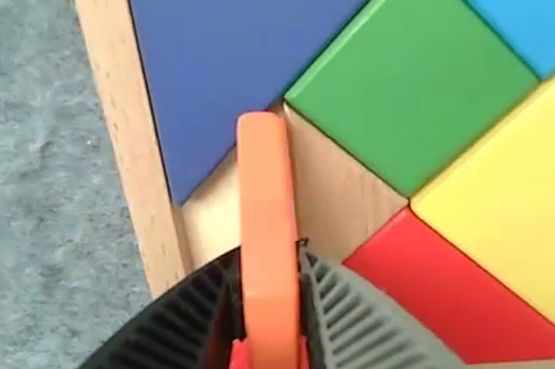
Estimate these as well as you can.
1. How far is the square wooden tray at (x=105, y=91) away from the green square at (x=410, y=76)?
5.9 cm
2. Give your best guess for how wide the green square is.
3.5 cm
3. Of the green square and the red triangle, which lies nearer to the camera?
the green square
